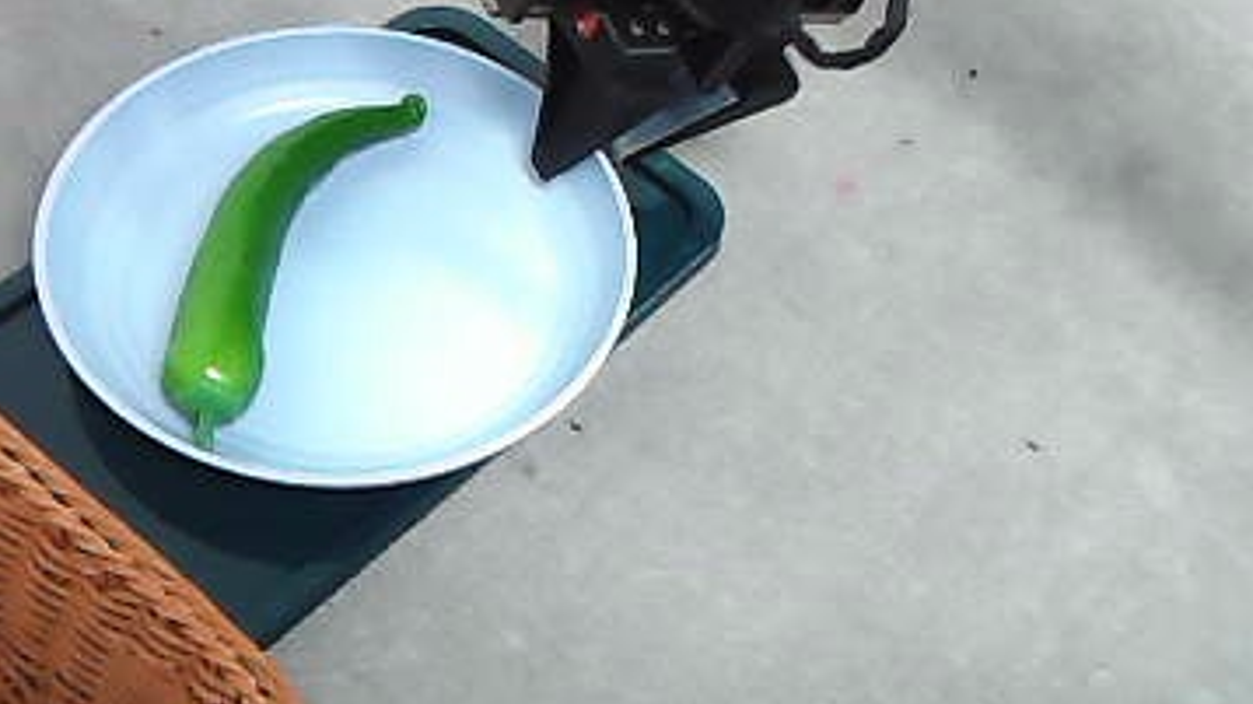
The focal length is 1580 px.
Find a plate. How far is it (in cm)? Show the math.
Pixel: (453, 285)
Opposite edges: (33, 257), (635, 257)
Size in the image = 635 - 33 = 602 px
Real size ~ 20.3 cm
Depth = focal length * real size / size in the image = 1580 * 20.3 / 602 = 53.3 cm
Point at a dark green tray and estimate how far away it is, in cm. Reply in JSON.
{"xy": [267, 548], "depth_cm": 51.7}
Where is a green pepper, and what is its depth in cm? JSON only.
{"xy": [215, 362], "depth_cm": 51.8}
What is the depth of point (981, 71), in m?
0.672
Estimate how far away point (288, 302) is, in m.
0.567
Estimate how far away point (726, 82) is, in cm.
56.9
